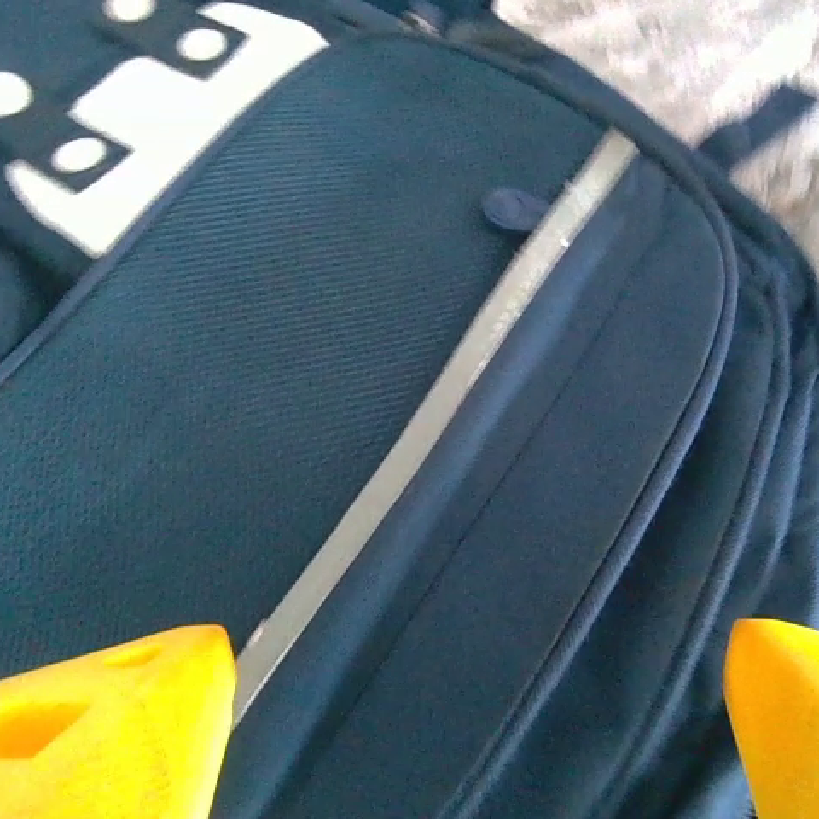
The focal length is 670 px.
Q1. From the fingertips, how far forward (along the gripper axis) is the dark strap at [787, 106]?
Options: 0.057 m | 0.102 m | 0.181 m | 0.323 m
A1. 0.323 m

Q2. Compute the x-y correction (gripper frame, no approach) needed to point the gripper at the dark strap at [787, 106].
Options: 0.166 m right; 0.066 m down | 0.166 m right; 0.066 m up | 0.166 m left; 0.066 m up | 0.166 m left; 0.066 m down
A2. 0.166 m right; 0.066 m up

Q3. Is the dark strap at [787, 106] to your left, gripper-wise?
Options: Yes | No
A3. No

